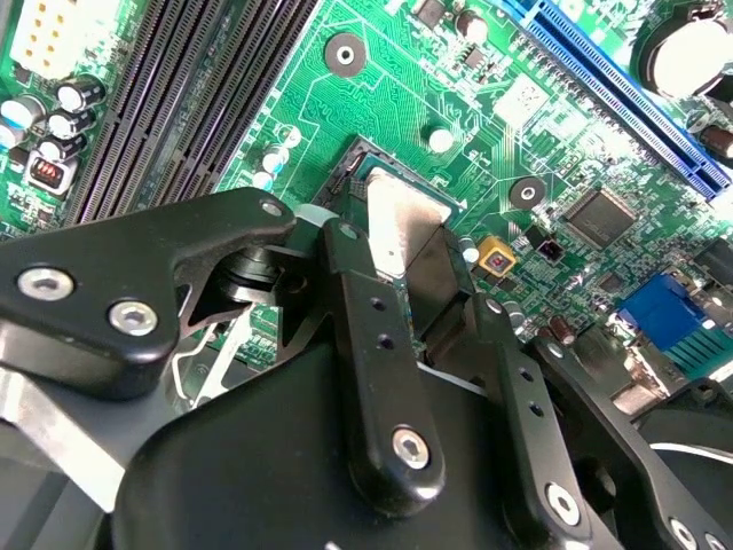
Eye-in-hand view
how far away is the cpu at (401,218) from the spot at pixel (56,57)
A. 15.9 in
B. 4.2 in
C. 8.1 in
B. 4.2 in

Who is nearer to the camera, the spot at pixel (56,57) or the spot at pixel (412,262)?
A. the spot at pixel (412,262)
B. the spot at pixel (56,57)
B. the spot at pixel (56,57)

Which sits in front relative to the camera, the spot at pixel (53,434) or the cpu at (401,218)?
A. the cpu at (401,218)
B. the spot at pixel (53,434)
B. the spot at pixel (53,434)

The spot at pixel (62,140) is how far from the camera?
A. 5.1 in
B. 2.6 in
A. 5.1 in

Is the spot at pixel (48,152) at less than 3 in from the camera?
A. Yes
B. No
B. No

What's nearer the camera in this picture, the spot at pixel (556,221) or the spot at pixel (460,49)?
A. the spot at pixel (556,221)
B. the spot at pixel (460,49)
B. the spot at pixel (460,49)

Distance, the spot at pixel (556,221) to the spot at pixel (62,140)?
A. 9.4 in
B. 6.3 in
B. 6.3 in

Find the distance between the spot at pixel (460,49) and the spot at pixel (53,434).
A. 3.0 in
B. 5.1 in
B. 5.1 in

